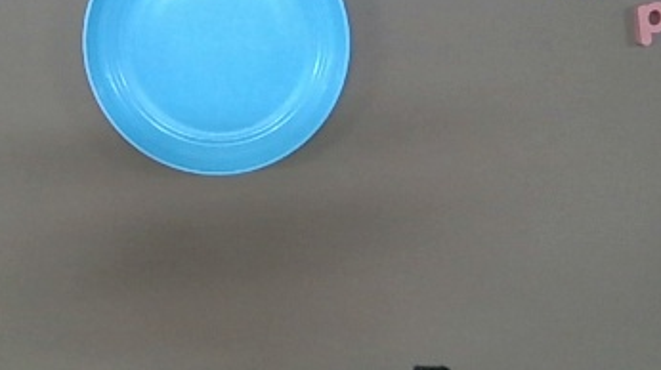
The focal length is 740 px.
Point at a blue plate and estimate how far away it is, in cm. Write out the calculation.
Pixel: (218, 39)
Edge pixels: (85, 42), (348, 42)
Size in the image = 348 − 85 = 263 px
True size ≈ 19.5 cm
Distance from the camera = focal length × true size ÷ size in the image = 740 × 19.5 ÷ 263 = 54.9 cm
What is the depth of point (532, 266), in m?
0.609
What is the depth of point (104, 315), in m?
0.609
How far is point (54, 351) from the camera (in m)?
0.614
